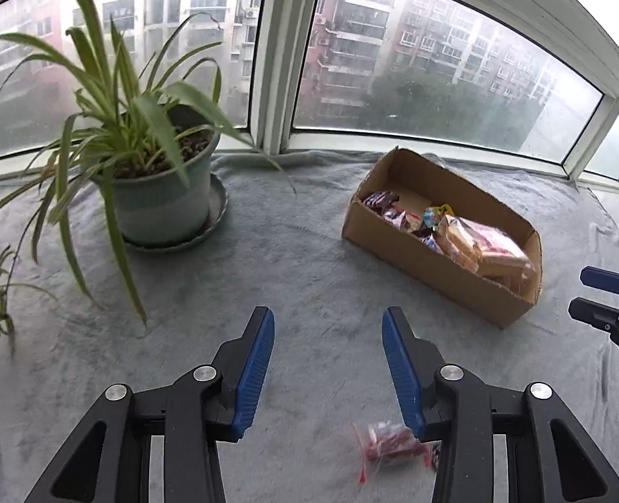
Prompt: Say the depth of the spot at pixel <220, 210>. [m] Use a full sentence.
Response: The spot at pixel <220, 210> lies at roughly 0.363 m from the camera.

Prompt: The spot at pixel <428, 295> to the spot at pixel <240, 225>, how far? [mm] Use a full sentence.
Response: The distance from the spot at pixel <428, 295> to the spot at pixel <240, 225> is 240 mm.

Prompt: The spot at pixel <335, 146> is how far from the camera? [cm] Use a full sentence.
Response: The distance from the camera to the spot at pixel <335, 146> is 48.3 cm.

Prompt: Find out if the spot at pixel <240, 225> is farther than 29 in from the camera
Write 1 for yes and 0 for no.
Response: 0

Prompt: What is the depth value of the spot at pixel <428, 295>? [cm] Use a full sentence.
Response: The camera is separated from the spot at pixel <428, 295> by 34.7 cm.

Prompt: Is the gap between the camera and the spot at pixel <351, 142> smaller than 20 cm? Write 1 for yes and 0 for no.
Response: 0

